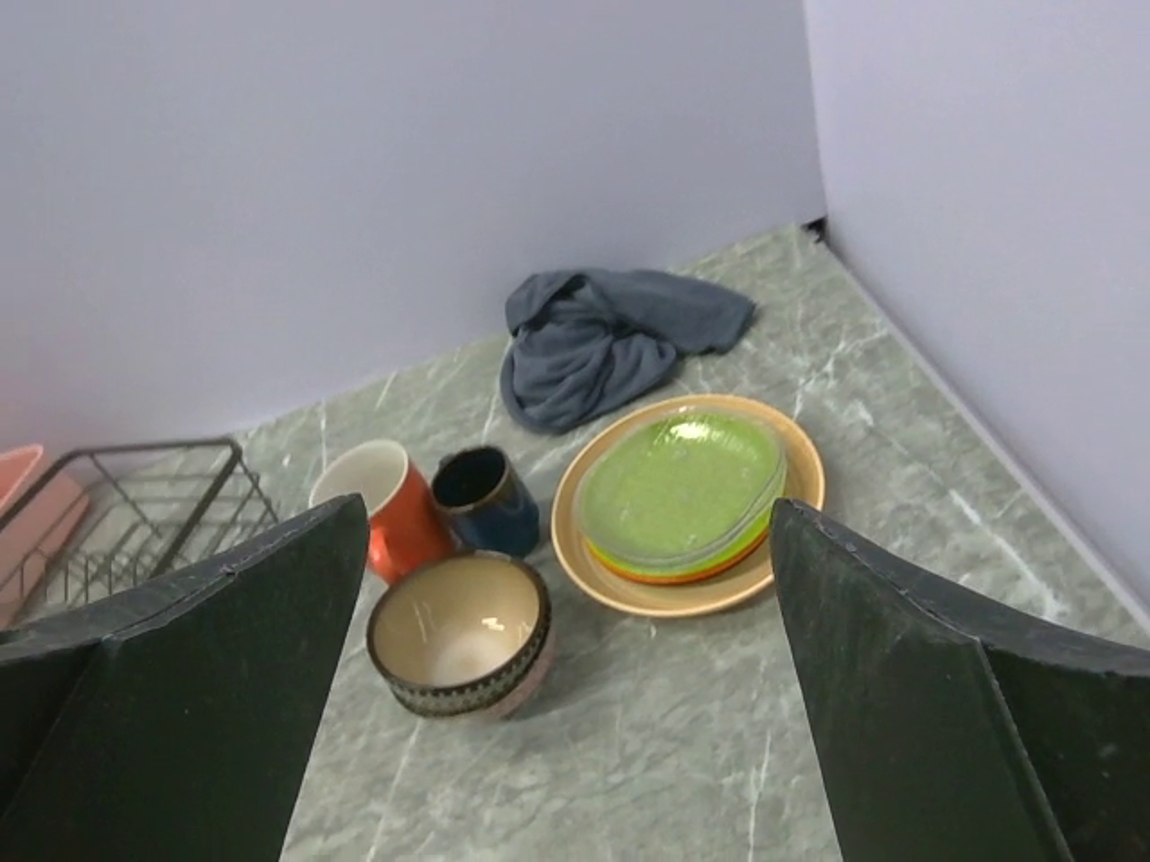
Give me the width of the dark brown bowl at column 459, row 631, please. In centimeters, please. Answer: approx. 11.4 cm
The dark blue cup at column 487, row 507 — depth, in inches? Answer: approx. 19.7 in
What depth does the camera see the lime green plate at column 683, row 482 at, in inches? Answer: approx. 20.0 in
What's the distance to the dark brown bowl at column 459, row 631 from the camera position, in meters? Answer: approx. 0.482 m
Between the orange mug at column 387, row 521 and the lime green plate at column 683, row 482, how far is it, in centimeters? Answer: approx. 21.2 cm
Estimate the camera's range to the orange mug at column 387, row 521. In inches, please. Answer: approx. 19.6 in
